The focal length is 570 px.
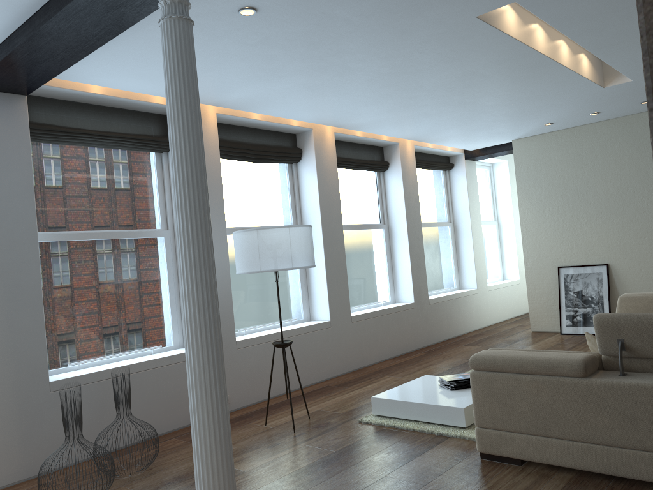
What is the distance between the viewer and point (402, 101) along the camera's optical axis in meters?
5.96

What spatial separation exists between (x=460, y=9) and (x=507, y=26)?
749mm

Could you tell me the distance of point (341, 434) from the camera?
15.0ft

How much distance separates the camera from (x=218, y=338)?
2621 millimetres

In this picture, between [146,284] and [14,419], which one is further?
[146,284]

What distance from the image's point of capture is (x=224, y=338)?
560cm

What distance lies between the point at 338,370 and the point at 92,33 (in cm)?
468

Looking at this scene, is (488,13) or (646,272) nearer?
(488,13)

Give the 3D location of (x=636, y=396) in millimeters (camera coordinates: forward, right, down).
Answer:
(3111, 1707, 833)

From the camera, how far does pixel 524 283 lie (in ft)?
36.4

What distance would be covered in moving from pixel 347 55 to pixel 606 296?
5.58 metres

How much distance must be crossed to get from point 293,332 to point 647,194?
5139mm

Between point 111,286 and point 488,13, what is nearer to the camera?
point 488,13

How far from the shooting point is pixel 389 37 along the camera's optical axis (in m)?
4.15

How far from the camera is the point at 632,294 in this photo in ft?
21.3

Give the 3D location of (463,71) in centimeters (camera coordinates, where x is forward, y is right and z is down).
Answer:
(511, 124, -157)

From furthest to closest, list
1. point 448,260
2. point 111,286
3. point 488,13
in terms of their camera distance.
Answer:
1. point 448,260
2. point 111,286
3. point 488,13

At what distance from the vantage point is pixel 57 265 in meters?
4.78

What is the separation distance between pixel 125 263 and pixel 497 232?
790 cm

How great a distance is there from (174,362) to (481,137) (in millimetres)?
5563

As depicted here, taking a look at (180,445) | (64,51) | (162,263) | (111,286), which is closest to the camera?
(64,51)

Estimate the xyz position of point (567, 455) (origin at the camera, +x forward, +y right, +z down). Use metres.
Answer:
(3.37, 1.44, 1.25)

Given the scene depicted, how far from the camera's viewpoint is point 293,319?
672cm
